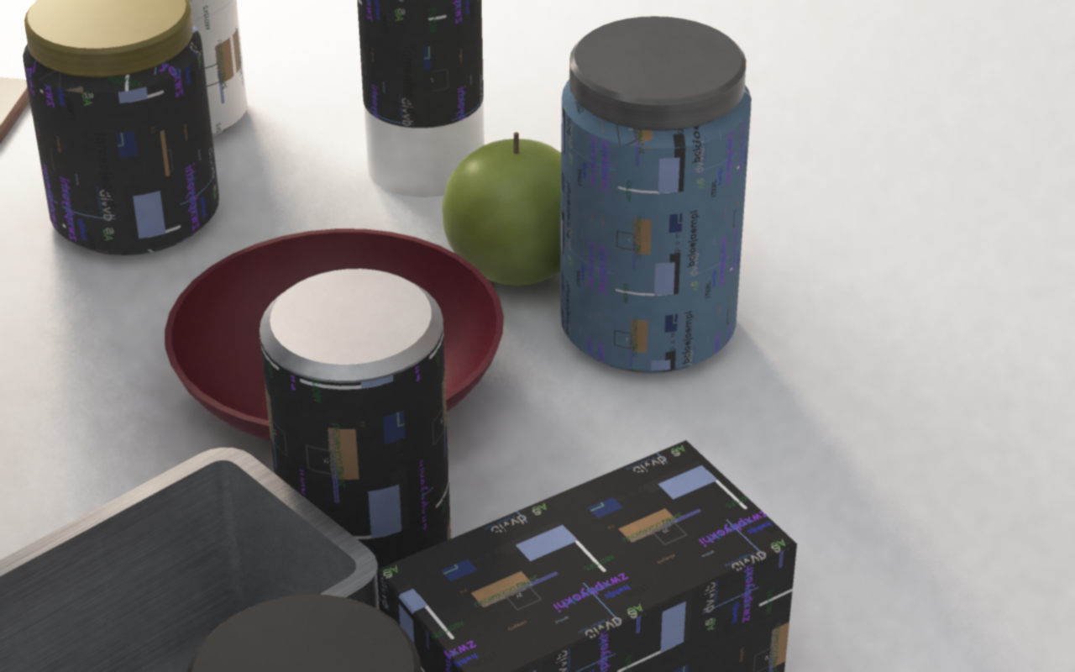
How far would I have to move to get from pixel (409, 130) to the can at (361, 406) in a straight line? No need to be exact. 31 cm
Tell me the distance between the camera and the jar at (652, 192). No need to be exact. 85 cm
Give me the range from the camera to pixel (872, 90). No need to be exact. 111 cm
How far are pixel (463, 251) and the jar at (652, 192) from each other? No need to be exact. 13 cm
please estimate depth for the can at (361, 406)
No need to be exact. 73 cm
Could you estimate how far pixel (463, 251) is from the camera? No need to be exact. 95 cm
